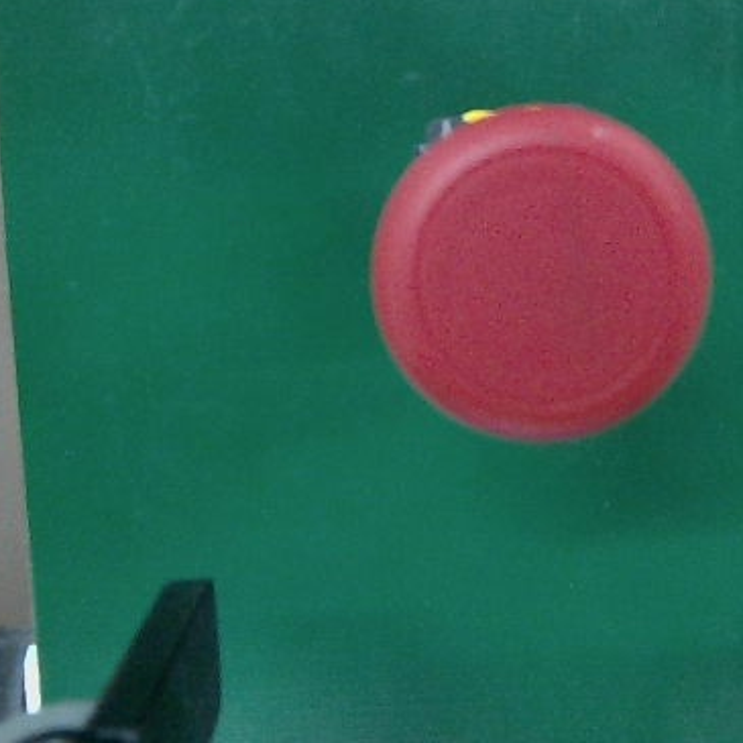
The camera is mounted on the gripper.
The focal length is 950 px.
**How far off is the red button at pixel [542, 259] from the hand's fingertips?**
It measures 0.06 m.

